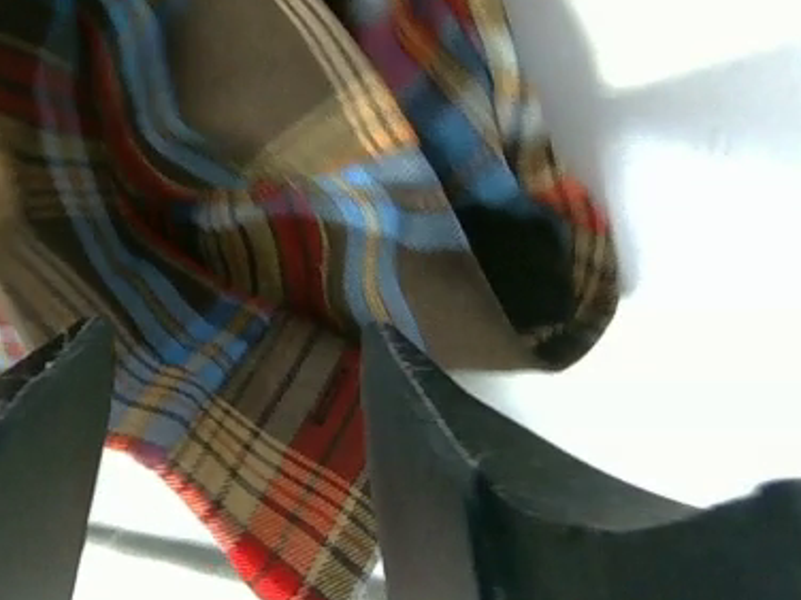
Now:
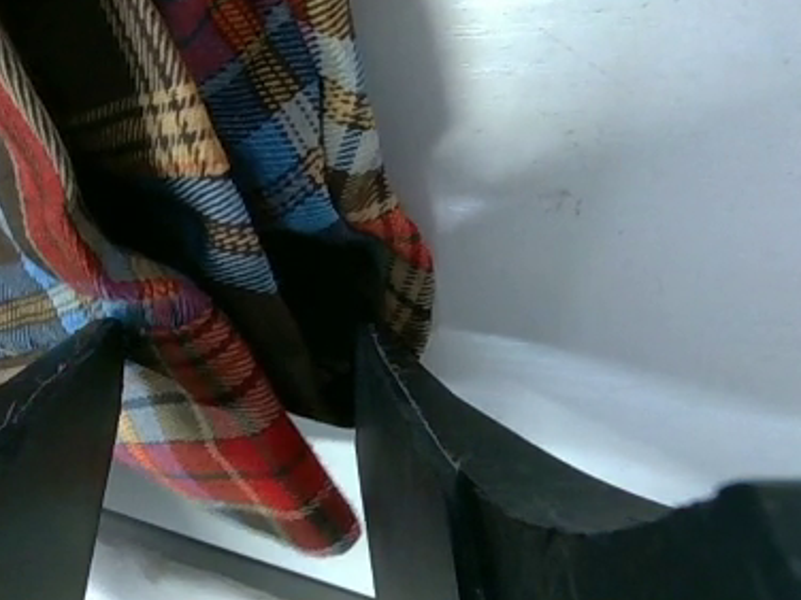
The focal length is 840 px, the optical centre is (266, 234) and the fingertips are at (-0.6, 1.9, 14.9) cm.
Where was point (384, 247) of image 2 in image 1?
[563, 218]
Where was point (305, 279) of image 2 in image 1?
[498, 253]
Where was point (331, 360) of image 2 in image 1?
[536, 327]
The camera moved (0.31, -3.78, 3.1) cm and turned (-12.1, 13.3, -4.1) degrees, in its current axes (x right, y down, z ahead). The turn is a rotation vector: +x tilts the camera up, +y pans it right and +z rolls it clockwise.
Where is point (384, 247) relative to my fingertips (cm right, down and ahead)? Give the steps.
In image 1: (563, 218)
Lens distortion: small
Without the rotation = (563, 218) rotated by (12.1, -13.3, 4.1) degrees = (367, 56)
Disparity in y = 56 - 247 = -191 px
Pixels from centre = 56 - 234 = -178 px
Depth = (focal length * move down - pixels from centre * move ahead) / disparity = (840 * (-3.78) - (-178) * 3.1) / (-191) = (-3175.2 - (-551.8)) / (-191) = -2623.4 / (-191) = 13.7 cm
Right of the camera = (x - centre x) * depth / focal length = (384 - 266) * 13.7 / 840 = 1.9 cm
Down from the camera = (y - centre y) * depth / focal length = (247 - 234) * 13.7 / 840 = 0.2 cm
From the fingertips = (right, down, depth) - fingertips = (1.9, 0.2, 13.7) - (-0.6, 1.9, 14.9) = (2.5, -1.7, -1.2) cm
If I closed now, would that point be between the fingertips? no
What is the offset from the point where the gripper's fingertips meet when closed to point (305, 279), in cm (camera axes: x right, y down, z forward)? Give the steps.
In image 1: (498, 253)
Lens distortion: small
Without the rotation = (498, 253) rotated by (12.1, -13.3, 4.1) degrees = (303, 85)
Disparity in y = 85 - 279 = -194 px
Pixels from centre = 85 - 234 = -149 px
Depth = (focal length * move down - pixels from centre * move ahead) / disparity = (840 * (-3.78) - (-149) * 3.1) / (-194) = (-3175.2 - (-461.9)) / (-194) = -2713.3 / (-194) = 14.0 cm
Right of the camera = (x - centre x) * depth / focal length = (305 - 266) * 14.0 / 840 = 0.7 cm
Down from the camera = (y - centre y) * depth / focal length = (279 - 234) * 14.0 / 840 = 0.8 cm
From the fingertips = (right, down, depth) - fingertips = (0.7, 0.8, 14.0) - (-0.6, 1.9, 14.9) = (1.3, -1.1, -0.9) cm
If I closed now, would that point be between the fingertips? maybe
